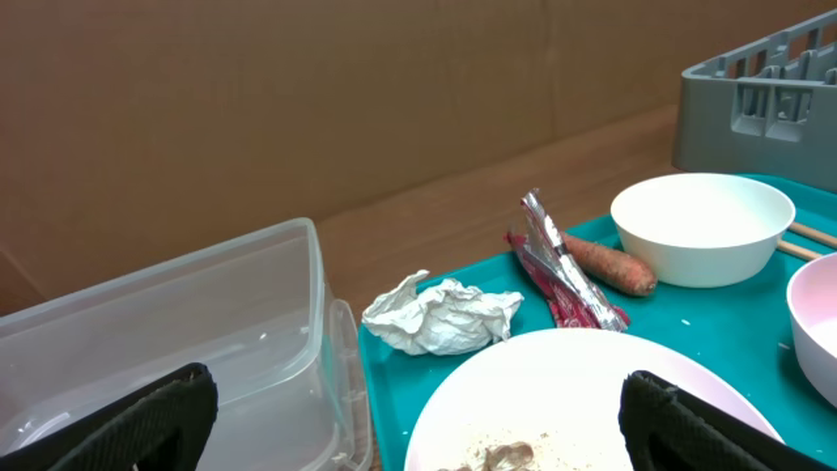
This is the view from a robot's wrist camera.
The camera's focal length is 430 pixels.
left/right shift for the teal tray @ x=734, y=338: right by 207 mm
forward distance from the jaw tips along the gripper's axis to the teal tray @ x=734, y=338: 148 mm
